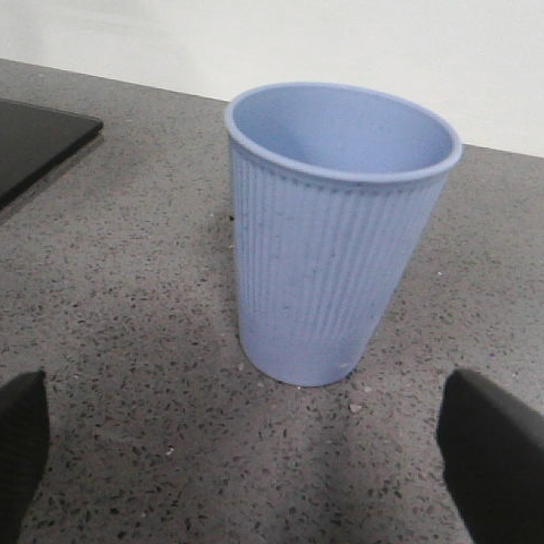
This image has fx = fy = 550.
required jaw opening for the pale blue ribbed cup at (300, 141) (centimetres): 6.7
